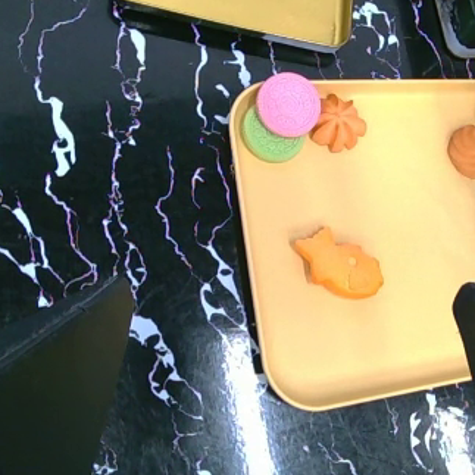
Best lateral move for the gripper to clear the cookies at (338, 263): left.
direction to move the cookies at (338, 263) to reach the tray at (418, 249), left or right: right
